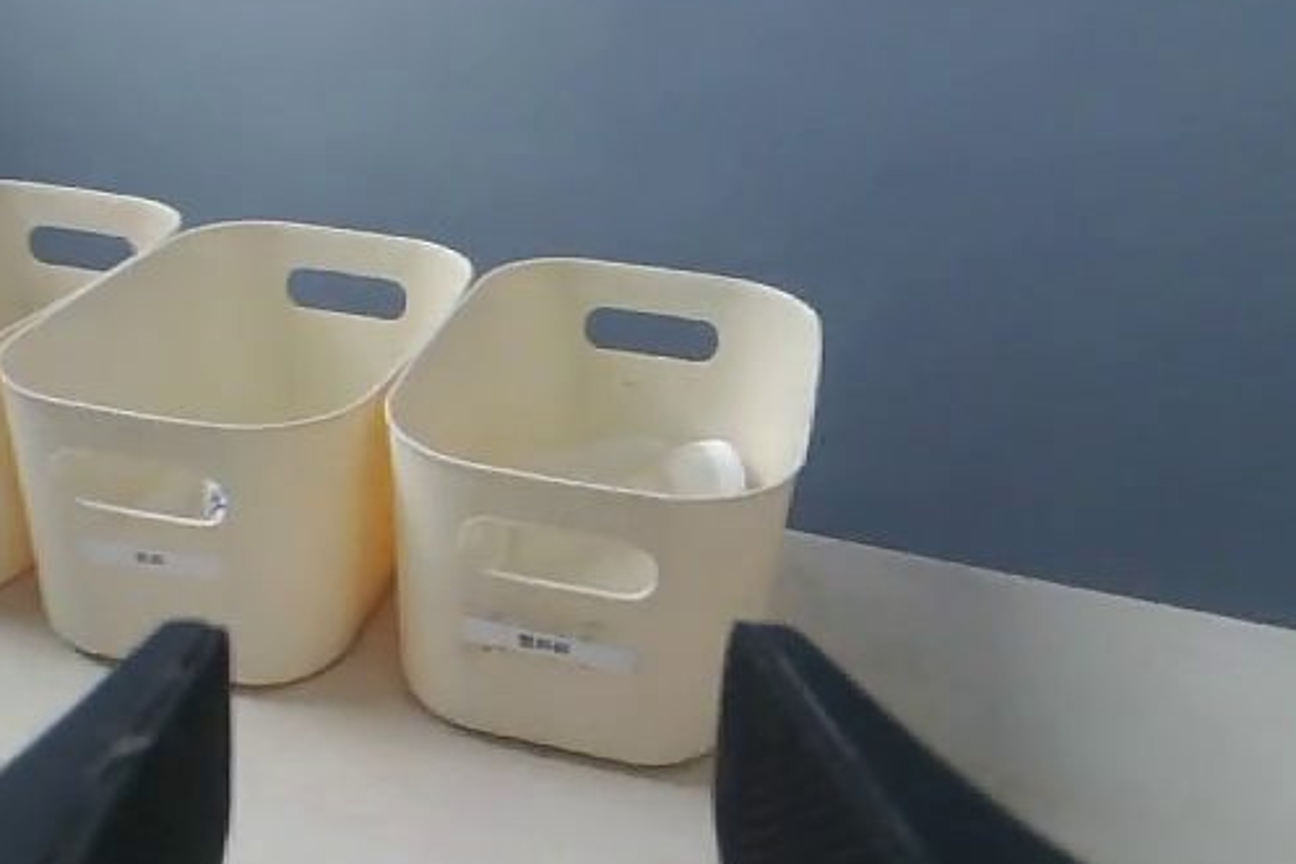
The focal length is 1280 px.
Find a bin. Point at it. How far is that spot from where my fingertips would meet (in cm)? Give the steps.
Where the fingertips would meet: pixel (481, 710), depth: about 12.0 cm
Bin: pixel (563, 357), depth: about 72.7 cm
Ahead = object depth - fingertip depth = 72.7 - 12.0 = 60.7 cm
Right of the fingertips: about 4.4 cm
Down from the fingertips: about -3.9 cm
Straight-line distance = sqrt(ahead^2 + right^2 + down^2) = sqrt(60.7^2 + 4.4^2 + (-3.9)^2) = 61.0 cm
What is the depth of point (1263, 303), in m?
0.869
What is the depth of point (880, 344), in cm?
98.0
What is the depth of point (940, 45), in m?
0.881
